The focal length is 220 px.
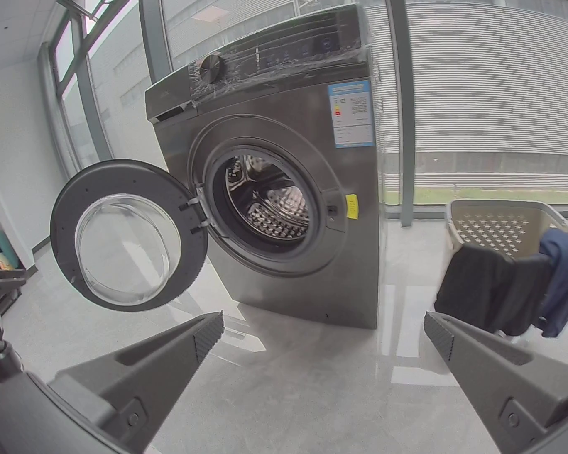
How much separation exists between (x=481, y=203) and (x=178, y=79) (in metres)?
0.91

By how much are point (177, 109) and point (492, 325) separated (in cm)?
97.4

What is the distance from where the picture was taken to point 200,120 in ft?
1.48

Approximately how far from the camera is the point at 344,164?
1.211 ft

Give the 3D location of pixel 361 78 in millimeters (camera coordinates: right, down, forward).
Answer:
(114, -229, 273)

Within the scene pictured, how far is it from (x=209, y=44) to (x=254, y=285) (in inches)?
54.13

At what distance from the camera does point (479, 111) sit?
685mm

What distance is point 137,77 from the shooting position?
1343 mm

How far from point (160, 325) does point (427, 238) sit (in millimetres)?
1307

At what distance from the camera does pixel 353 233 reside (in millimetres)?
448

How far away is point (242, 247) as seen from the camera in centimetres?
64.9

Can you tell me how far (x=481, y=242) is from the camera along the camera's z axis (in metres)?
0.56

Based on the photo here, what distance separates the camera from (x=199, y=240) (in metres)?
0.63

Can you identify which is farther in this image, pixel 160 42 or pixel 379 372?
pixel 160 42

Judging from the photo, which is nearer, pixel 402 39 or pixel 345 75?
pixel 345 75

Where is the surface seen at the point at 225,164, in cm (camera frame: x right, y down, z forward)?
(-14.7, -15.2, 52.0)

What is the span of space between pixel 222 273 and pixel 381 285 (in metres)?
0.55

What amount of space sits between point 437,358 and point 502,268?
13.10 inches

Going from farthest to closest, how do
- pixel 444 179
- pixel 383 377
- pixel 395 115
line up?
pixel 444 179 → pixel 395 115 → pixel 383 377

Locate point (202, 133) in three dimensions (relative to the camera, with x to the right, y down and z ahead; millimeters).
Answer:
(-195, -214, 471)

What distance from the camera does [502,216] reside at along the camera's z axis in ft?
1.58

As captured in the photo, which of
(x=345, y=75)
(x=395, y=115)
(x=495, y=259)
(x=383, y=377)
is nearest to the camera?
(x=345, y=75)

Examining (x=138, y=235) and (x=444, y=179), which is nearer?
(x=138, y=235)
